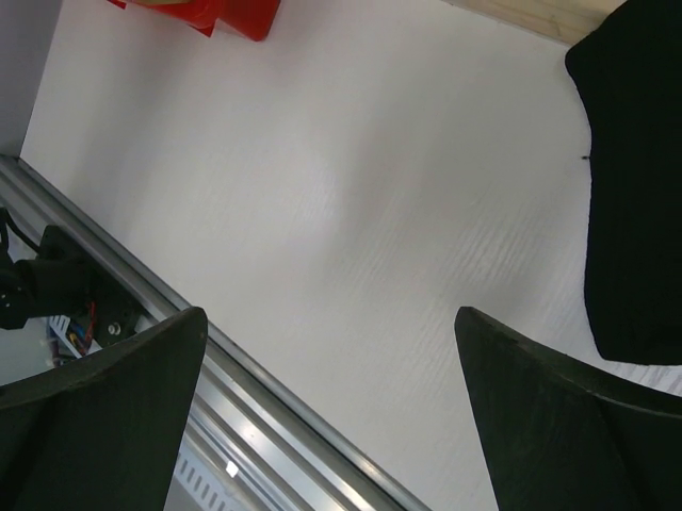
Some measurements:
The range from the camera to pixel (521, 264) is 0.27 meters.
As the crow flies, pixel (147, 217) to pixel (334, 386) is 0.27 meters.
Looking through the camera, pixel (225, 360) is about 0.39 meters away.
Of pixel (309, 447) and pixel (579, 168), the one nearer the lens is pixel (579, 168).
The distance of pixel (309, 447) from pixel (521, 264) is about 0.22 meters.
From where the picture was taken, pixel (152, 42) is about 0.44 meters away.
